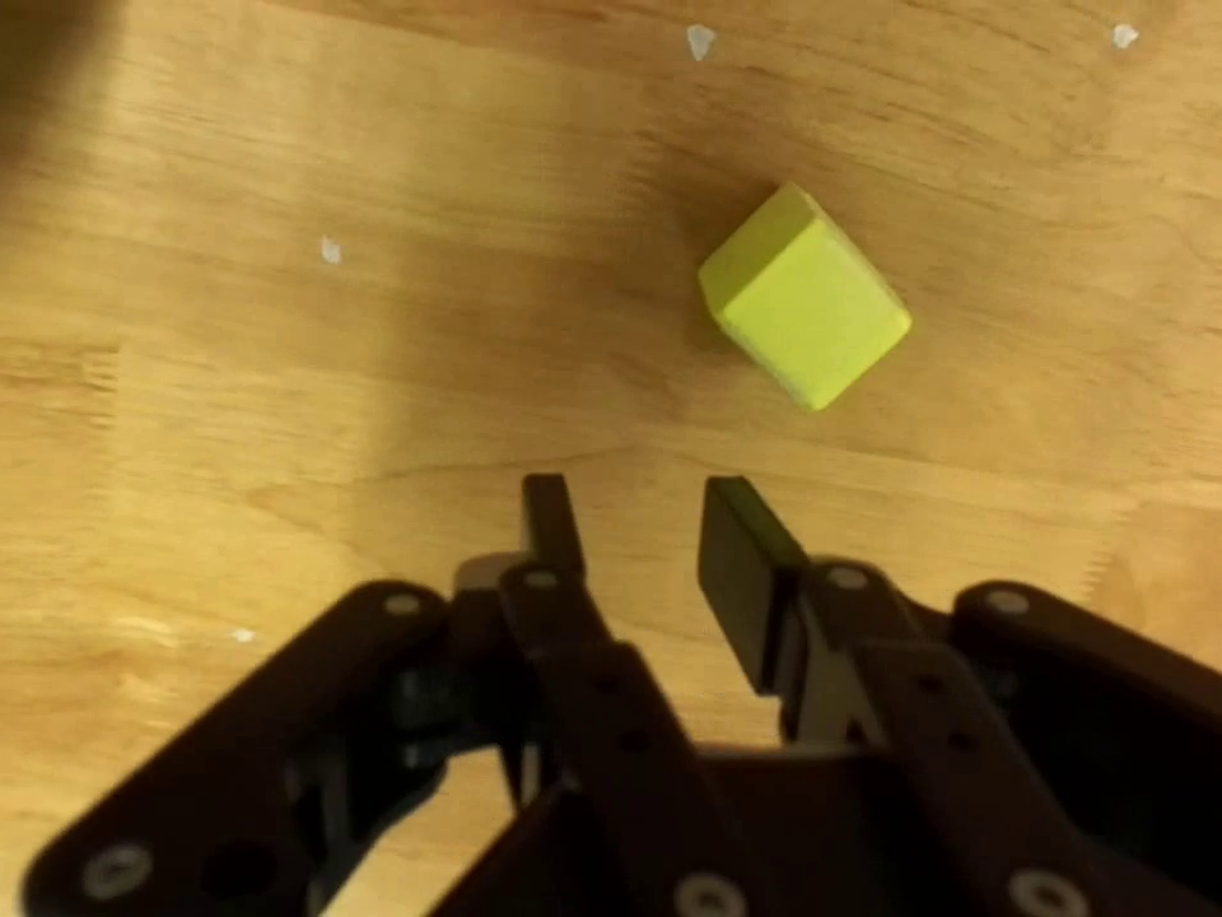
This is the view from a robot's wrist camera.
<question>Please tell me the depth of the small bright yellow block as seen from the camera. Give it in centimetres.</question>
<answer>About 19.3 centimetres from the camera.</answer>
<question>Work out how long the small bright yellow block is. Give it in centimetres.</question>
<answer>4.2 centimetres end to end.</answer>
